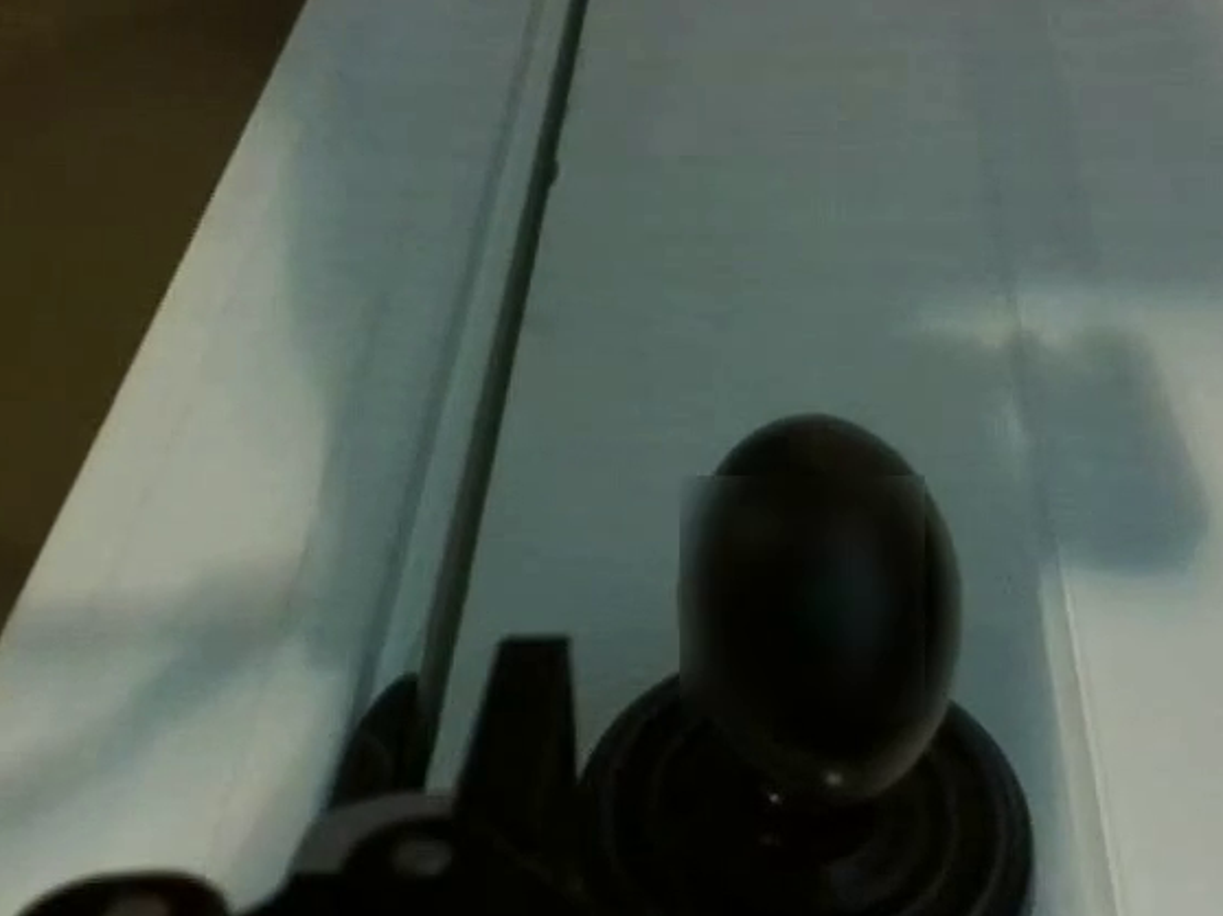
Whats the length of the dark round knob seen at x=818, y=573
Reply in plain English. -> close to 4.9cm
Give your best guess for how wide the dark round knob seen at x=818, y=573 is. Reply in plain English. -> Just about 3.3cm.
